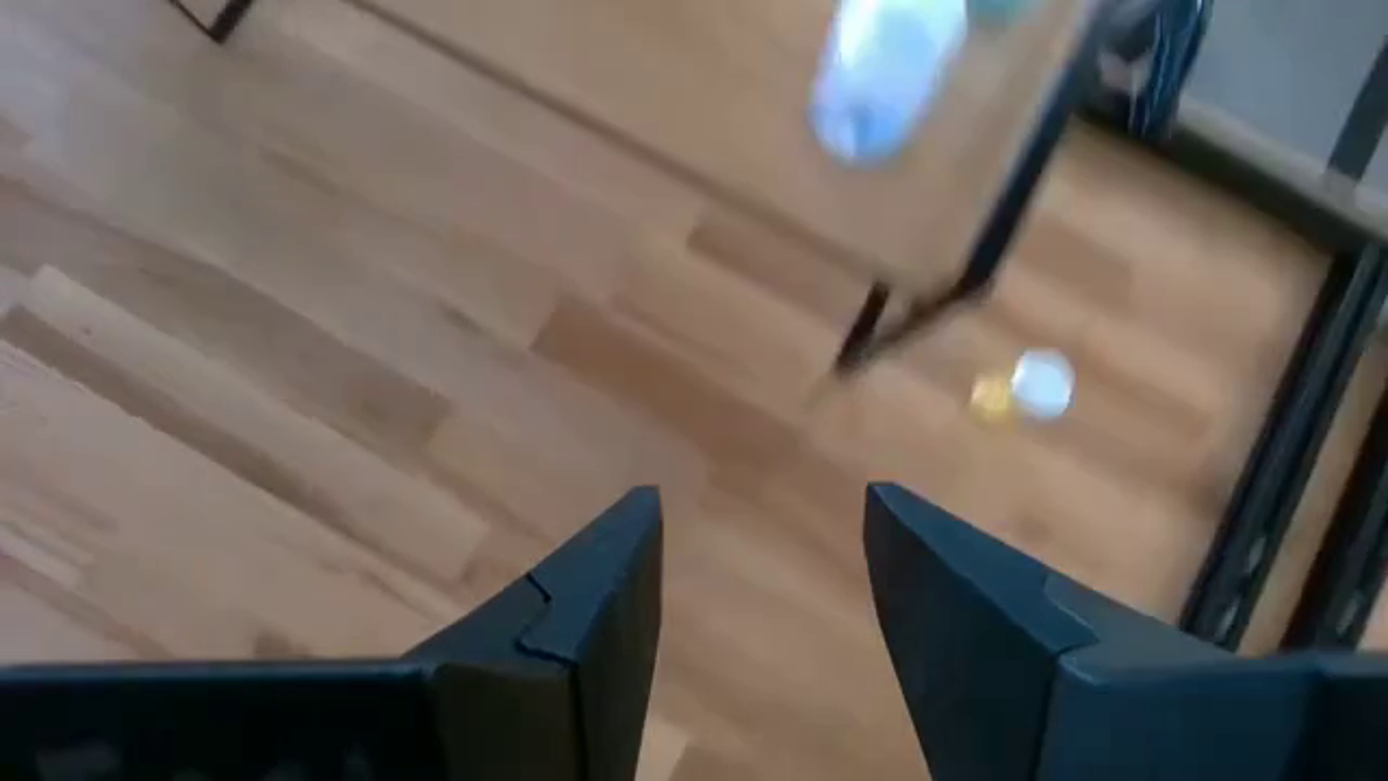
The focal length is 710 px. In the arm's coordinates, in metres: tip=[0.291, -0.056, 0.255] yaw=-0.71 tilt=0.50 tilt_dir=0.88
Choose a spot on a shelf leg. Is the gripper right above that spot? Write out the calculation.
Shelf leg: at (870, 326)
Going straight down, the gripper lands at: (731, 501)
Error right in the image ≈ 0.078 m
Error up in the image ≈ 0.096 m
Image right, in the arm's axes = (cos(yaw), sin(yaw)) = (cos(-0.71), sin(-0.71)) = (0.758, -0.652)
Image up, in the arm's axes = (-sin(yaw), cos(yaw)) = (0.652, 0.758)
Move = error right × image right + error up × image up = 0.078 × (0.758, -0.652) + 0.096 × (0.652, 0.758) = (0.122, 0.022) m
New position = tip + move = (0.291, -0.056) + (0.122, 0.022) = (0.413, -0.034) m
Distance to move = √(0.122² + 0.022²) = 0.124 m
Lined up (within 0.02 m)? 0.124 ≥ 0.02, so no
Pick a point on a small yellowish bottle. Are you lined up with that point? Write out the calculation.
Small yellowish bottle: at (1020, 391)
Going straight down, the gripper lands at: (731, 501)
Error right in the image ≈ 0.163 m
Error up in the image ≈ 0.061 m
Image right, in the arm's axes = (cos(yaw), sin(yaw)) = (cos(-0.71), sin(-0.71)) = (0.758, -0.652)
Image up, in the arm's axes = (-sin(yaw), cos(yaw)) = (0.652, 0.758)
Move = error right × image right + error up × image up = 0.163 × (0.758, -0.652) + 0.061 × (0.652, 0.758) = (0.163, -0.060) m
New position = tip + move = (0.291, -0.056) + (0.163, -0.060) = (0.454, -0.116) m
Distance to move = √(0.163² + (-0.060)²) = 0.174 m
Lined up (within 0.02 m)? 0.174 ≥ 0.02, so no
